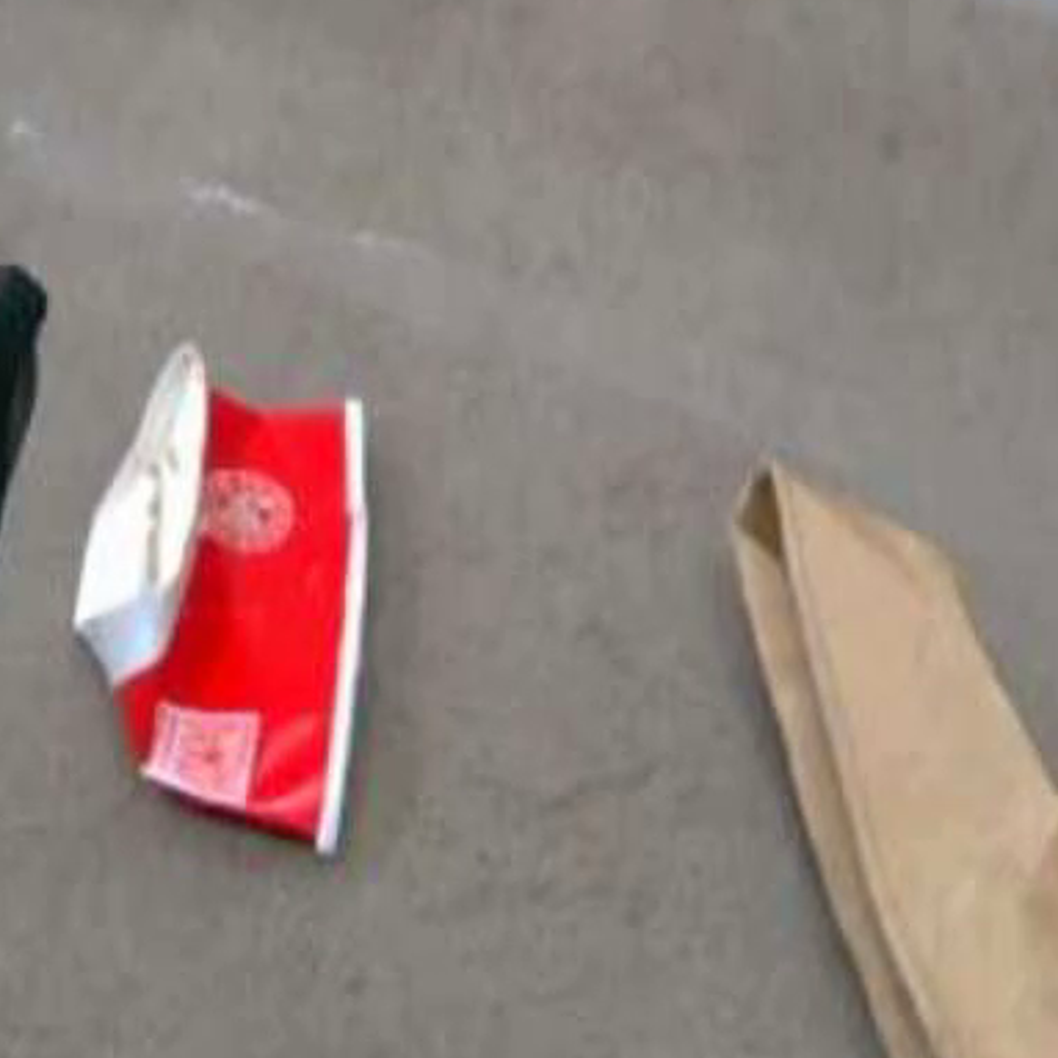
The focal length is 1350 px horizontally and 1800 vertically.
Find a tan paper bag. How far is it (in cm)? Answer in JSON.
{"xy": [929, 819], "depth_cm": 43.9}
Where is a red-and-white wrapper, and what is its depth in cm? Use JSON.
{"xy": [236, 611], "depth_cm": 49.2}
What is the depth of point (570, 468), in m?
0.595
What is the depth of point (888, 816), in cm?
44.2
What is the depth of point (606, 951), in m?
0.445
